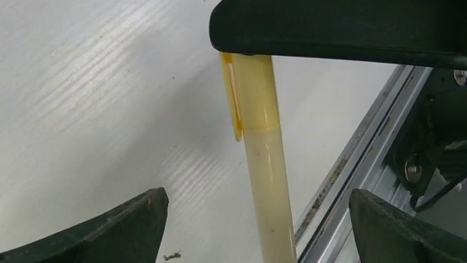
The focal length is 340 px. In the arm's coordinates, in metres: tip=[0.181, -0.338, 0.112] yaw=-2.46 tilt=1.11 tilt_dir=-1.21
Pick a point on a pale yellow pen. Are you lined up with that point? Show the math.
Pale yellow pen: pixel (248, 75)
Spot straight below the gripper: (257, 194)
Gap right in the image ≈ -0.023 m
Gap up in the image ≈ 0.040 m
Image right, in the arm's axes = (cos(yaw), sin(yaw)) = (cos(-2.46), sin(-2.46)) = (-0.777, -0.630)
Image up, in the arm's axes = (-sin(yaw), cos(yaw)) = (0.630, -0.777)
Move = gap right × image right + gap up × image up = -0.023 × (-0.777, -0.630) + 0.040 × (0.630, -0.777) = (0.043, -0.017) m
New position = tip + move = (0.181, -0.338) + (0.043, -0.017) = (0.224, -0.355) m
Length of the move = √(0.043² + (-0.017)²) = 0.046 m
Lined up (within 0.02 m)? 0.046 ≥ 0.02, so no
